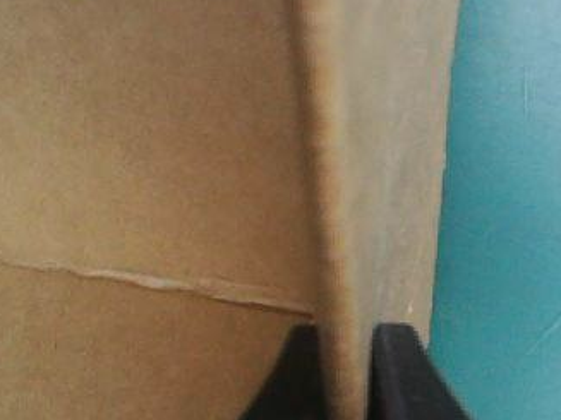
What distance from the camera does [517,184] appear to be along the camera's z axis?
22.3 centimetres

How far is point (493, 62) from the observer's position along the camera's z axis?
0.22 meters

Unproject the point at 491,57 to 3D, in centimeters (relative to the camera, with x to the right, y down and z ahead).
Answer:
(5.6, -4.1, 22.1)

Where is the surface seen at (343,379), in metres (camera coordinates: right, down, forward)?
(0.008, 0.020, 0.102)

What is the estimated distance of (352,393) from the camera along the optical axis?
102 millimetres

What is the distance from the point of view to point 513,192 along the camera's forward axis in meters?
0.22

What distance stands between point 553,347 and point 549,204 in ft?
0.13

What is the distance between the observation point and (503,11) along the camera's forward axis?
21.9 centimetres

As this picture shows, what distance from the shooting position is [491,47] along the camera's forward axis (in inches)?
8.68

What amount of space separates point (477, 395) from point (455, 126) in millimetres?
74

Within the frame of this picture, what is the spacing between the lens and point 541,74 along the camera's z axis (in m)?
0.22

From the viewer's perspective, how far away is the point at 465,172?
0.23 metres

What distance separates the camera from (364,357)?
0.11m

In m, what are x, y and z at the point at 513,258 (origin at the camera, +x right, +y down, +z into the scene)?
(0.063, 0.013, 0.226)
